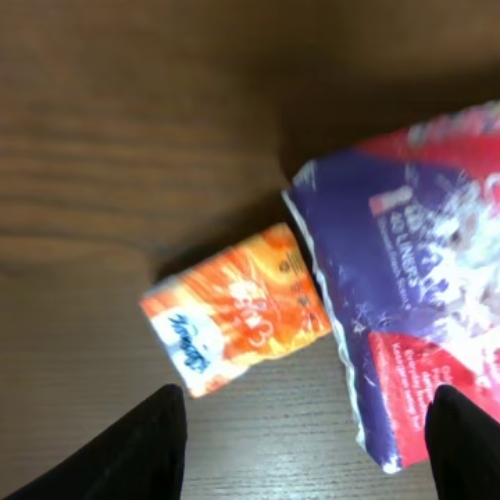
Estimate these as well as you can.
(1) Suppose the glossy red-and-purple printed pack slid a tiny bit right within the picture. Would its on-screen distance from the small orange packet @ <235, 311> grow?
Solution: yes
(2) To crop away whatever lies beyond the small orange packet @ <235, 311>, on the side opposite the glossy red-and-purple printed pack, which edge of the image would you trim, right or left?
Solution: left
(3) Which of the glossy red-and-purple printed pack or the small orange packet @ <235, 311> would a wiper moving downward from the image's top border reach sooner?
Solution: the glossy red-and-purple printed pack
